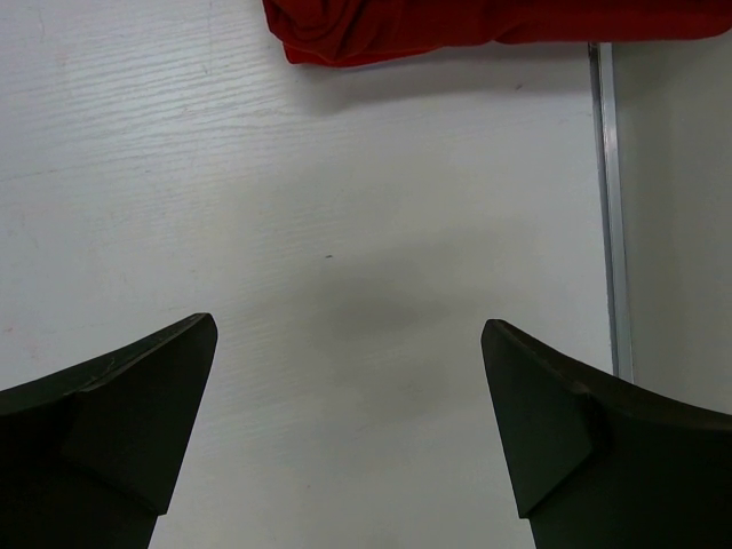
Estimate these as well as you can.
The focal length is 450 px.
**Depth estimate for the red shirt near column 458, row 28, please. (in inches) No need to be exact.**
Around 8 inches.

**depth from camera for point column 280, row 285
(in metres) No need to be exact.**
That's 0.29 metres.

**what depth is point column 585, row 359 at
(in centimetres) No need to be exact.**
The camera is 34 centimetres from point column 585, row 359.

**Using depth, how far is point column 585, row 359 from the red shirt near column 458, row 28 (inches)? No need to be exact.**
It's about 10 inches.

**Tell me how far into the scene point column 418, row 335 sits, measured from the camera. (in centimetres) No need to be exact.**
Looks like 31 centimetres.

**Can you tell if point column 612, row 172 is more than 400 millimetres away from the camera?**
no

